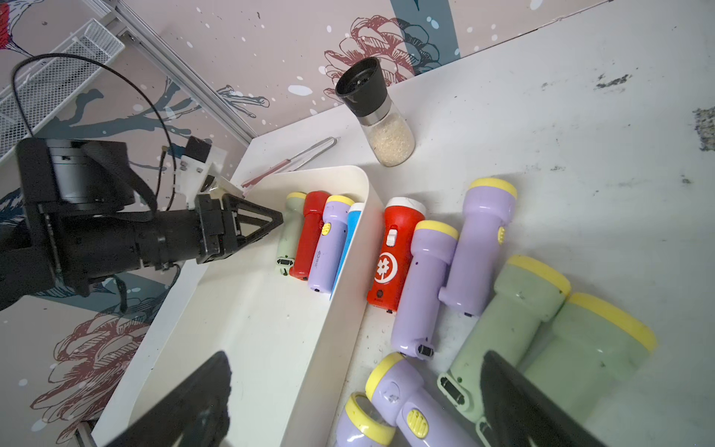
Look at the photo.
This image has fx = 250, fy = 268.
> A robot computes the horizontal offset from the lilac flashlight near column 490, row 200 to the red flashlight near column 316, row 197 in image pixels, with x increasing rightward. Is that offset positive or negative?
negative
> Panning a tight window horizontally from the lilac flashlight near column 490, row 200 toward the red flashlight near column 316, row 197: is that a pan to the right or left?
left
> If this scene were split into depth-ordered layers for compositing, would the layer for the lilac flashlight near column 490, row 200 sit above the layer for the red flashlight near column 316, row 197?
yes
